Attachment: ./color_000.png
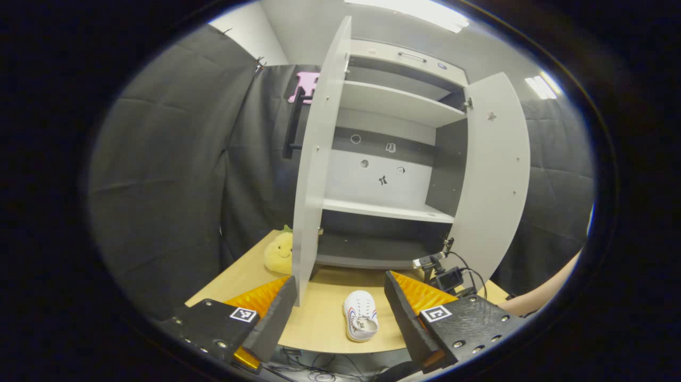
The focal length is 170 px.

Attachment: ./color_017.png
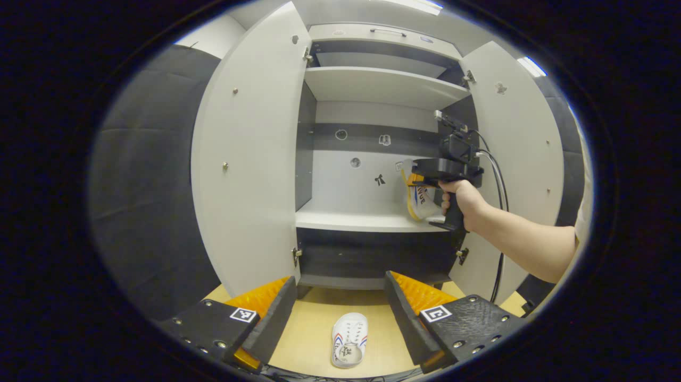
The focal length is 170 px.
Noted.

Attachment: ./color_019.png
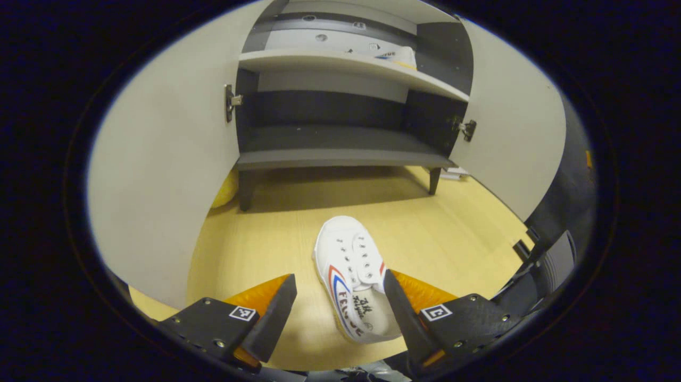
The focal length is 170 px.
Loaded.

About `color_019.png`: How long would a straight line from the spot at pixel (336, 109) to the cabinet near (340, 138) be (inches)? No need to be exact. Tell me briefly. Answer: Roughly 7 inches.
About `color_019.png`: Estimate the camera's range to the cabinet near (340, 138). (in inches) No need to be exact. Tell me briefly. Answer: It's about 14 inches away.
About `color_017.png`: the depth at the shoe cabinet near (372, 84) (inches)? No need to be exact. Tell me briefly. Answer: It's 16 inches away.
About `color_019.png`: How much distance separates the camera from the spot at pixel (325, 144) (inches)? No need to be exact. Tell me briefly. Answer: Roughly 12 inches from the viewpoint.
